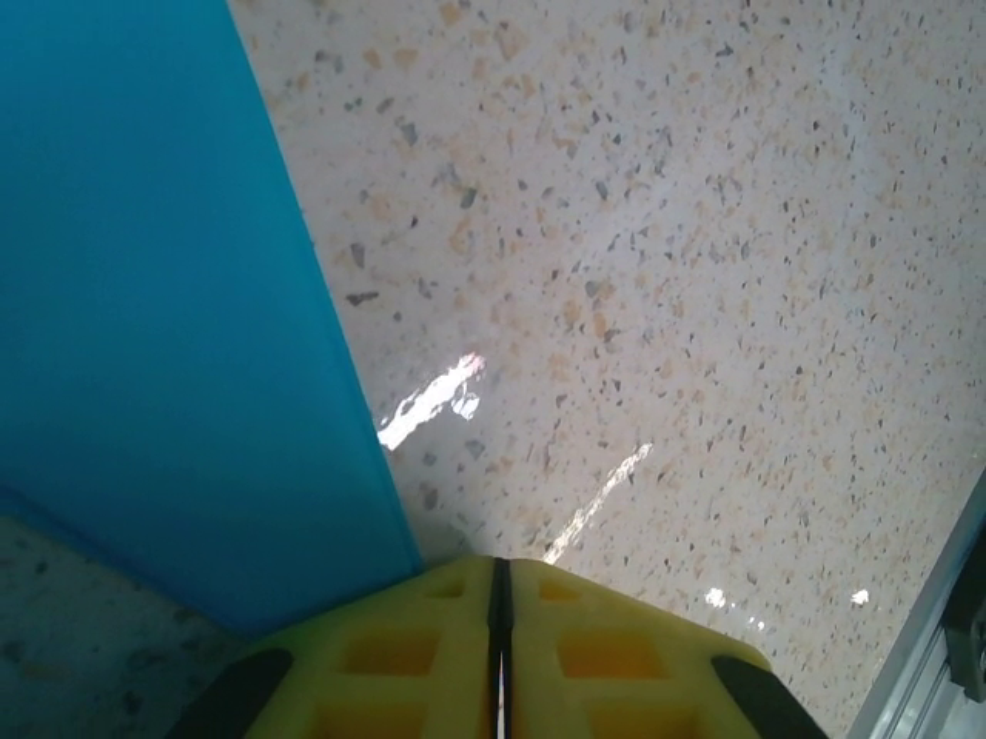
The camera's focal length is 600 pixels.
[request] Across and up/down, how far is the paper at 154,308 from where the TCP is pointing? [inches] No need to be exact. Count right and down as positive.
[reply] [-1, -2]
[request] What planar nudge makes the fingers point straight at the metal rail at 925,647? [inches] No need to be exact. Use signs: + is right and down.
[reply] [7, 6]
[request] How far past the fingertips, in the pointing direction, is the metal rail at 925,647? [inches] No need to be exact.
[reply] 4
